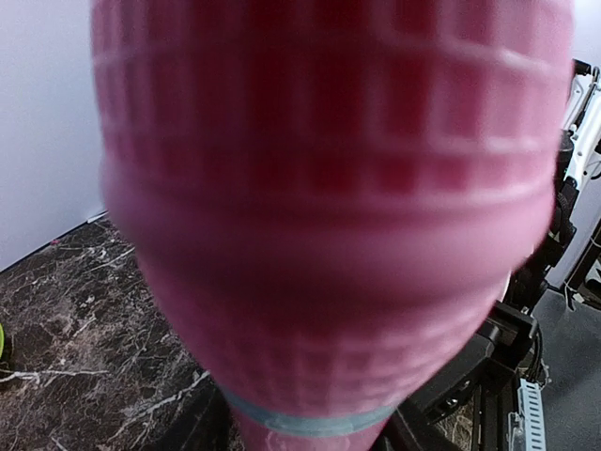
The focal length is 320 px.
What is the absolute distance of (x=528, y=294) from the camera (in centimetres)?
38.5

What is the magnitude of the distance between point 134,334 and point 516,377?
55.4 centimetres

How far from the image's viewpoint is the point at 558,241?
0.19 m

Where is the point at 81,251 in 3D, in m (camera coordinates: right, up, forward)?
(-0.357, -0.041, 0.463)

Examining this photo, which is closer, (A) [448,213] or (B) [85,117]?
(A) [448,213]

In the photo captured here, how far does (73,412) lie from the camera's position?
24.7cm

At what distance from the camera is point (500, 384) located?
0.447 ft

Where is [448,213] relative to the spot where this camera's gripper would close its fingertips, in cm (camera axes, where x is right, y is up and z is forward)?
(2.0, 5.6, -5.0)

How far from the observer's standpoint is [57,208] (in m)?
0.49

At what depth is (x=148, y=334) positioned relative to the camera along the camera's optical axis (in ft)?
1.19

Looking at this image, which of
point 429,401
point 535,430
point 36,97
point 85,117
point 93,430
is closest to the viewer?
point 429,401

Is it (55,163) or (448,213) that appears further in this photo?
(55,163)

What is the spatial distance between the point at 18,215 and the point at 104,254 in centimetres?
17.7

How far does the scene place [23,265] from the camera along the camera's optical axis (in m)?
0.40

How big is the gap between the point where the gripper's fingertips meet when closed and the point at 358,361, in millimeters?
53

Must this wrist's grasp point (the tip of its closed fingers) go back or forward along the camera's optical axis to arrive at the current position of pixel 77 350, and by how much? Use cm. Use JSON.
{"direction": "forward", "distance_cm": 22.0}

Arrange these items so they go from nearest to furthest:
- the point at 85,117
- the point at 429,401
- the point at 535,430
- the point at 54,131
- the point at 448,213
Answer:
the point at 448,213
the point at 429,401
the point at 535,430
the point at 54,131
the point at 85,117

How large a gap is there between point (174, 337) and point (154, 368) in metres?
0.05

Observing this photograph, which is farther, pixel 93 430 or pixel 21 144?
pixel 21 144

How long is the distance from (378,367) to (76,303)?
0.46 m

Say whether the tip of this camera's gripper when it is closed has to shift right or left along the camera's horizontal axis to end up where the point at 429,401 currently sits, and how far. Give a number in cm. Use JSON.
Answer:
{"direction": "right", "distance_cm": 5.6}

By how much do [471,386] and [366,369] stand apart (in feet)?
0.44

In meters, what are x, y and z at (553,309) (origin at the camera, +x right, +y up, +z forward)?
(0.568, -0.180, 0.525)

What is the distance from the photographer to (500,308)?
0.441 ft

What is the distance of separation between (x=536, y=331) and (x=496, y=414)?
31.8 centimetres

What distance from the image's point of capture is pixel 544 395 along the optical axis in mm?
340

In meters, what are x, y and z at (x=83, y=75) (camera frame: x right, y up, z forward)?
(-0.367, 0.265, 0.439)
